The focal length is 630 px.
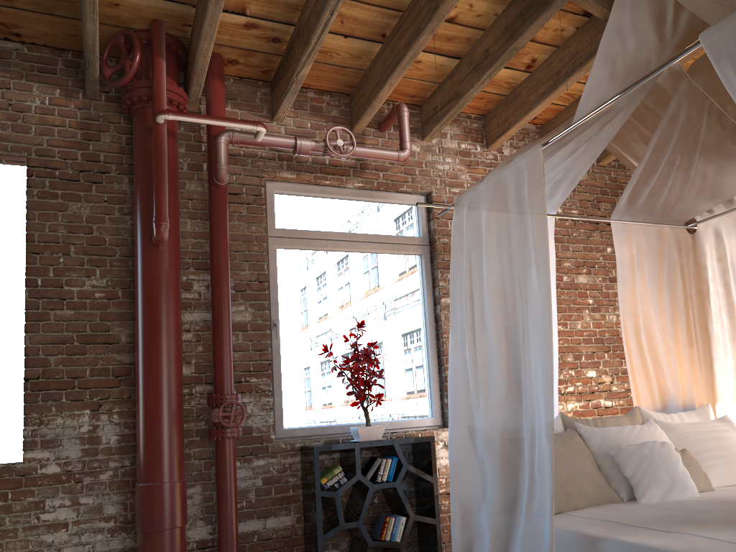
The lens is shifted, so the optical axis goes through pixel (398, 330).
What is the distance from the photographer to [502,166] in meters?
2.98

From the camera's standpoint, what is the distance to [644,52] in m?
2.78

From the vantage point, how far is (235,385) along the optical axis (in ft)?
13.3

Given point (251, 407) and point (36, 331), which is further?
point (251, 407)

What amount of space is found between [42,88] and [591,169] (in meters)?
4.25

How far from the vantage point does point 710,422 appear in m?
3.76

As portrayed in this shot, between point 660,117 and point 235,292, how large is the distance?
2761 millimetres

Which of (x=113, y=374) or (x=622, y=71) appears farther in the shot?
(x=113, y=374)

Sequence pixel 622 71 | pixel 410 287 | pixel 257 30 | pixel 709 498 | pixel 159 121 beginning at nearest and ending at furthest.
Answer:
pixel 622 71
pixel 709 498
pixel 159 121
pixel 257 30
pixel 410 287

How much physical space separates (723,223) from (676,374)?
988 mm

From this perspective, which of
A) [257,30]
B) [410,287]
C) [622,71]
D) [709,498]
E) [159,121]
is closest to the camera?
[622,71]

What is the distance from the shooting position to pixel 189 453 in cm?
388

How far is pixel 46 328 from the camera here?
144 inches

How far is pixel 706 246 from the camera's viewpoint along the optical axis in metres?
4.10

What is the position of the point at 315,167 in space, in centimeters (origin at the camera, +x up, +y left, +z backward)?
(117, 61, -451)

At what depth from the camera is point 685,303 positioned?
4.09 meters

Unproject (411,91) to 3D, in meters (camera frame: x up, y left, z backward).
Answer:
(1.78, -0.08, -4.73)

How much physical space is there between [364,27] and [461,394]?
7.90ft

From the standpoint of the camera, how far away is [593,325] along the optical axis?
211 inches

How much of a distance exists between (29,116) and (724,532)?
422 centimetres

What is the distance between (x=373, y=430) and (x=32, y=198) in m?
2.48

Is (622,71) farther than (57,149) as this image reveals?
No

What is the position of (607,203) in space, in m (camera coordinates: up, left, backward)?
(1.13, -1.85, -5.65)
